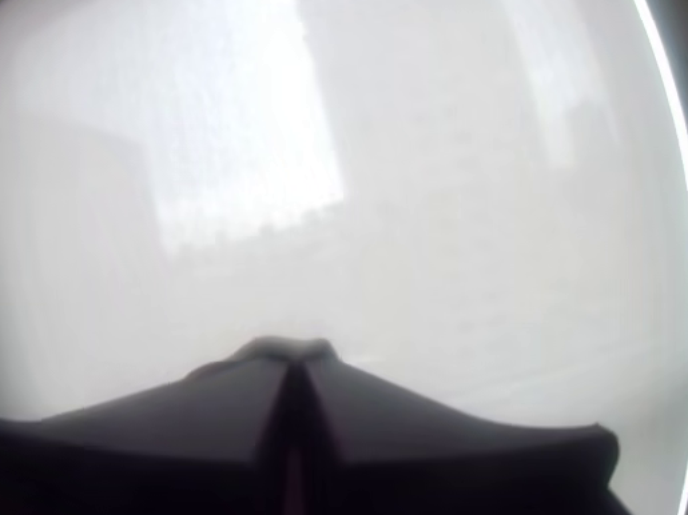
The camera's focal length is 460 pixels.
From the lens, pixel (158, 139) is about 675 mm away.
Comparing how far pixel (449, 7) and pixel (71, 372) are from the camera, the farther is pixel (71, 372).
The depth of pixel (540, 286) is 650 mm.
Seen from the camera, pixel (36, 63) lies at a depth of 675 mm.
